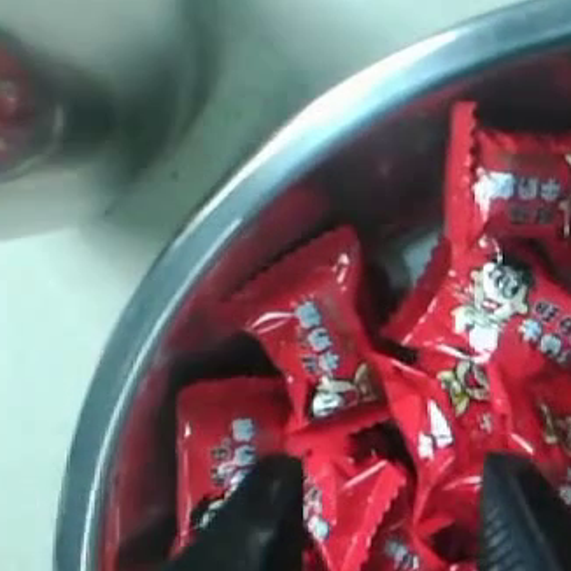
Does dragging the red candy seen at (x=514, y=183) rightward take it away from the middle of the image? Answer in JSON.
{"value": "yes"}

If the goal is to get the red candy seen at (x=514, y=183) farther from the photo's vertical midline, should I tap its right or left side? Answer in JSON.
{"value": "left"}

